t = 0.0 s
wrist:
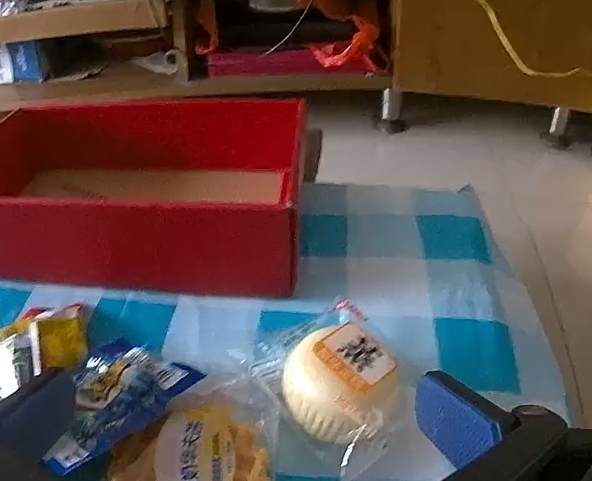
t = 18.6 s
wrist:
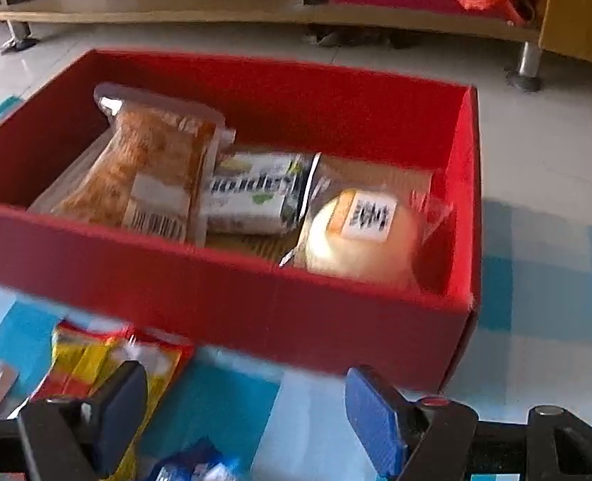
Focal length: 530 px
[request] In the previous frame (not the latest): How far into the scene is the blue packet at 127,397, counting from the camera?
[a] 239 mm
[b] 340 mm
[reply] [a] 239 mm
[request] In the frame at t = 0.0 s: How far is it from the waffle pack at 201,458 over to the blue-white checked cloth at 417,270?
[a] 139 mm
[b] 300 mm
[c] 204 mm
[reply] [c] 204 mm
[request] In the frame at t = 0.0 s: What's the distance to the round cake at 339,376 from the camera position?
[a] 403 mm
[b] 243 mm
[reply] [b] 243 mm
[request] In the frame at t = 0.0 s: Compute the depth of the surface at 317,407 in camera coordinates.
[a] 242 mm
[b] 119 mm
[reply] [a] 242 mm
